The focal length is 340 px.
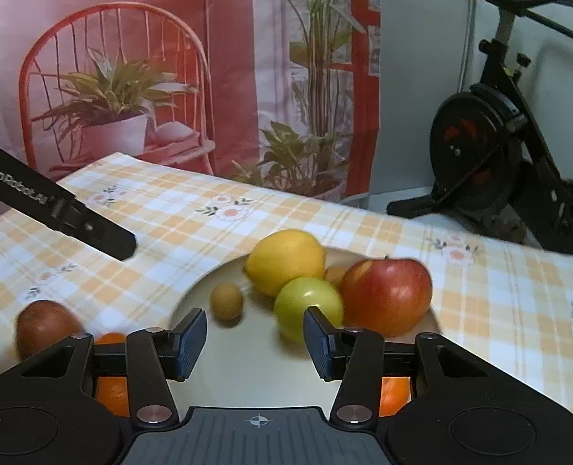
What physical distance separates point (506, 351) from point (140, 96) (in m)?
0.72

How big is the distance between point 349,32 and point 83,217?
0.84m

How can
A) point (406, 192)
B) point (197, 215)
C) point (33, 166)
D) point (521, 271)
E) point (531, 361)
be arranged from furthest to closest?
1. point (406, 192)
2. point (33, 166)
3. point (197, 215)
4. point (521, 271)
5. point (531, 361)

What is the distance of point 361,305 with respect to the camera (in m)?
0.22

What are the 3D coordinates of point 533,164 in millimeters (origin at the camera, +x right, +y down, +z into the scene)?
(802, -217, 868)

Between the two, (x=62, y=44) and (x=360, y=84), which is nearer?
(x=62, y=44)

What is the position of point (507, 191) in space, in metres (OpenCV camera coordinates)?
(0.772, -0.142, 0.996)

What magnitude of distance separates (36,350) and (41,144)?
562 mm

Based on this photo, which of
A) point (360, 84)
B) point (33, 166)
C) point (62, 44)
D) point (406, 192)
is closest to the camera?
point (62, 44)

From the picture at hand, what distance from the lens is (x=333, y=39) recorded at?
29.83 inches

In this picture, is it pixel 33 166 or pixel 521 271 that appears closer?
pixel 521 271

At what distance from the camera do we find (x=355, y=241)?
1.181 feet

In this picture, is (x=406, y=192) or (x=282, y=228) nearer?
(x=282, y=228)

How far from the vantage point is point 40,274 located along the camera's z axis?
0.985 feet

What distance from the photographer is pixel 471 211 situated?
1.20 m

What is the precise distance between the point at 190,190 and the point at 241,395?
12.84 inches

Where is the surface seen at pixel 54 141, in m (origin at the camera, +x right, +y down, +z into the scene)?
(-0.466, -0.189, 0.557)

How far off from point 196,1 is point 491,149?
3.306 ft

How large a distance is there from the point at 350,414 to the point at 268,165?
0.82m

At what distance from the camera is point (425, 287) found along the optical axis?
0.21m

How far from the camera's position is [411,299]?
211 mm

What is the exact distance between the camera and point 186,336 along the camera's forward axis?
105 millimetres

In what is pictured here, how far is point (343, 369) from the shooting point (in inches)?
3.79
